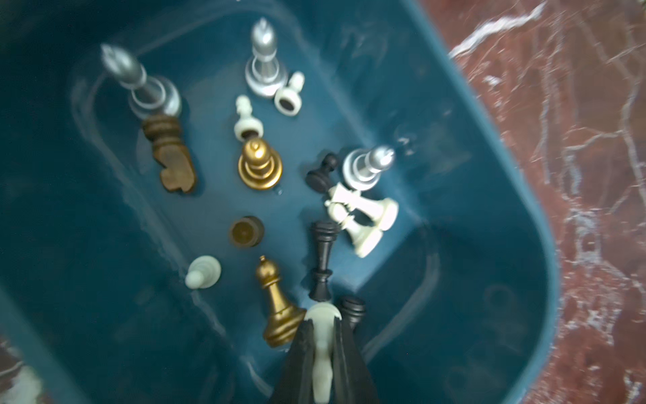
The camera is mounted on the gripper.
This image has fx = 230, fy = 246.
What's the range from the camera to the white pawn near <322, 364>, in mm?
83 millimetres
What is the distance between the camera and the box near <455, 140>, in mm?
110 millimetres
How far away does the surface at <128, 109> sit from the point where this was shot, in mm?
124 millimetres
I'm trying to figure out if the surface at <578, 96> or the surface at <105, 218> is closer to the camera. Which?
The surface at <105, 218>
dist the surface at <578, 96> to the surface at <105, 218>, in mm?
362 millimetres
